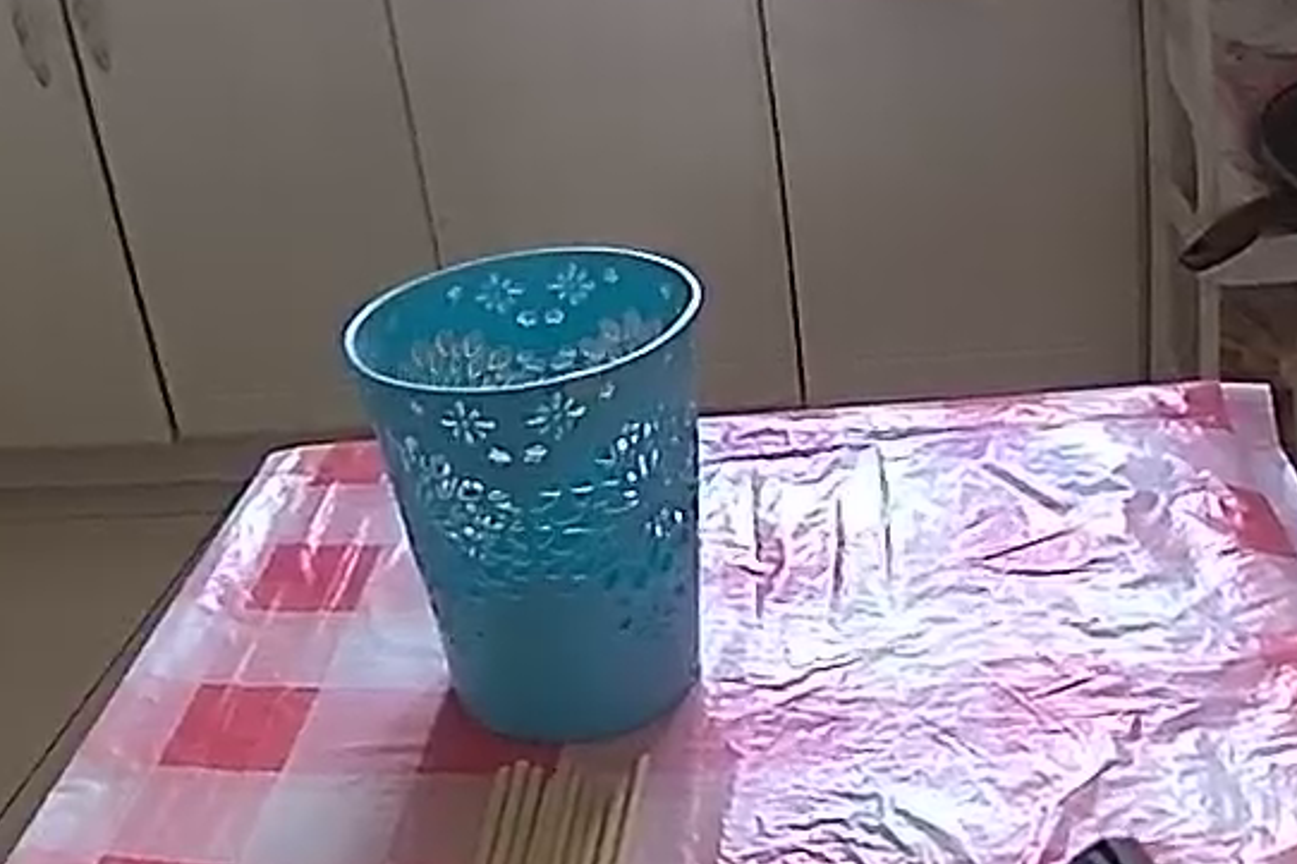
(1) wondering how long the basket near (534,393) is
Measure in cm. Number only.
Solution: 19.6
(2) How wide is the basket near (534,393), for grasping purposes? Measure in cm. Number only.
Solution: 10.9
(3) How far from the camera would you say the basket near (534,393) is? Measure in cm. Number only.
Solution: 48.4
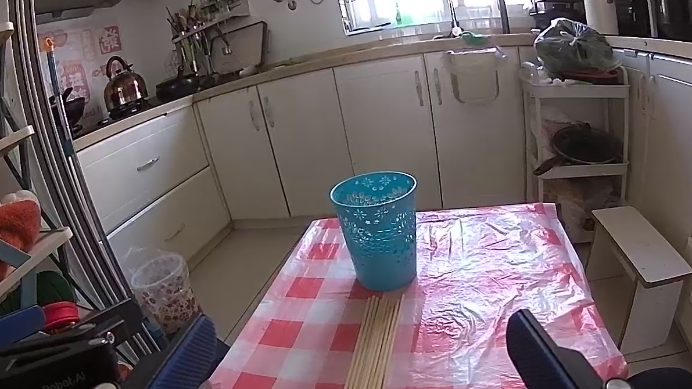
(4) How far from the camera would you say the basket near (376,206) is? Measure in cm. Number only.
Solution: 48.6
